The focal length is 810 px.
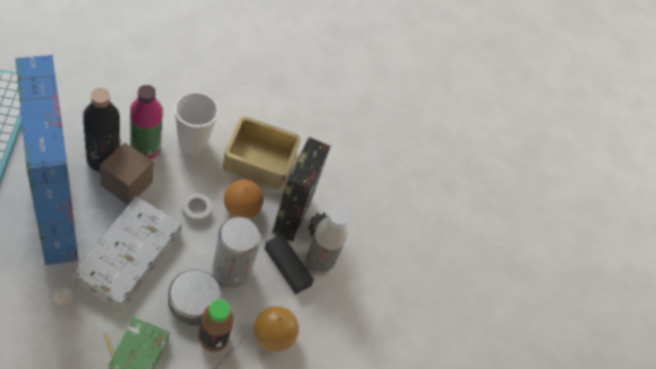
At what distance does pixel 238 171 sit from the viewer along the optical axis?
4.677 ft

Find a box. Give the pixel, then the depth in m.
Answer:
(301, 187), 1.252 m

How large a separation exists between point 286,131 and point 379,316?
364 mm

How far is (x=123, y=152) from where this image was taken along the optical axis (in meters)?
1.337

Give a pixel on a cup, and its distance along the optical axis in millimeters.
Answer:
(196, 114), 1428 millimeters

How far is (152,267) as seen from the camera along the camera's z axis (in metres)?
1.288

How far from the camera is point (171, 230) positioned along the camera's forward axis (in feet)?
4.299

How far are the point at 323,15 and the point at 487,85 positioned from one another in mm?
361

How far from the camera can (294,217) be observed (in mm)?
1323

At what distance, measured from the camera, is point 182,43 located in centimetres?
158.0

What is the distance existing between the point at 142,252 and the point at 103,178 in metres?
0.157

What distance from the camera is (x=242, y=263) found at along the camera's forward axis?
4.075ft

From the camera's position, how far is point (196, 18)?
1.622 m

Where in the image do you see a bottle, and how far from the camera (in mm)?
(100, 129), 1281 mm

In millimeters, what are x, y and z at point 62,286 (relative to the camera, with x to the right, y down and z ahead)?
(-422, 162, 1252)

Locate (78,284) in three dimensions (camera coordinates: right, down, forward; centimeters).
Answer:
(-39.6, 16.0, 125.5)
